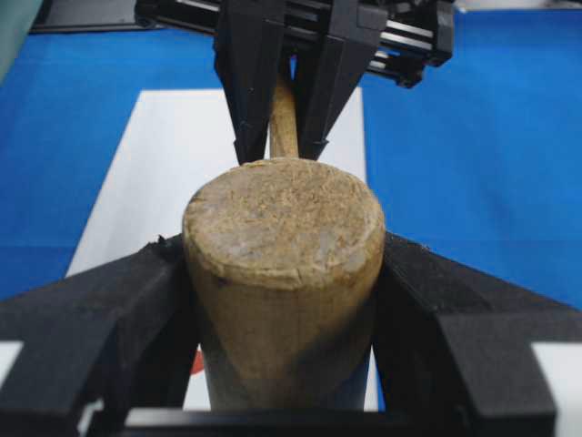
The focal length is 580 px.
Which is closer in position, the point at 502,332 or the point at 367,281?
the point at 502,332

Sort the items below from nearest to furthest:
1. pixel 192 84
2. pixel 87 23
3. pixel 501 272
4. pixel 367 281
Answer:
pixel 367 281, pixel 501 272, pixel 192 84, pixel 87 23

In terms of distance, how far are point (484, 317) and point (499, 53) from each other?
60.6 cm

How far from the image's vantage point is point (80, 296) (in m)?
0.101

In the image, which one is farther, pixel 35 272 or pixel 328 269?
pixel 35 272

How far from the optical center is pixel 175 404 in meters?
0.127

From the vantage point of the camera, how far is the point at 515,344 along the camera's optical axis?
0.086 m

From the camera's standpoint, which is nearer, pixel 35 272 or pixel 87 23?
pixel 35 272

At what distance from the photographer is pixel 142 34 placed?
0.706m

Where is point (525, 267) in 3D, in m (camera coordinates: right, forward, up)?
(0.180, 0.425, -0.038)

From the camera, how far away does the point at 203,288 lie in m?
0.113

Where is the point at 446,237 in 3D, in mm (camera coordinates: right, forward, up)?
(129, 450, -17)

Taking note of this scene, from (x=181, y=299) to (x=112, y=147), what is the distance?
1.499 feet

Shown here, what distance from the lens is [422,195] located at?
19.06 inches

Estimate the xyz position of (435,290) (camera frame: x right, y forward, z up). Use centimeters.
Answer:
(2.8, 10.4, -1.3)

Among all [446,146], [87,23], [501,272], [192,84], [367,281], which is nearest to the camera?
[367,281]

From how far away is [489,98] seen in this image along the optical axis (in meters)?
0.572

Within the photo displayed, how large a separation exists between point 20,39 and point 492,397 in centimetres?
75.2

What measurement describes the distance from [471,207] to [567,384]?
16.33 inches

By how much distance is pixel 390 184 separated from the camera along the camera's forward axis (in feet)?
1.626

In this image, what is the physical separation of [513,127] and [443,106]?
6.9 cm

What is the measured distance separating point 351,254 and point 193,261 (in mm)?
31

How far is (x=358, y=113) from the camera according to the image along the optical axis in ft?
1.857
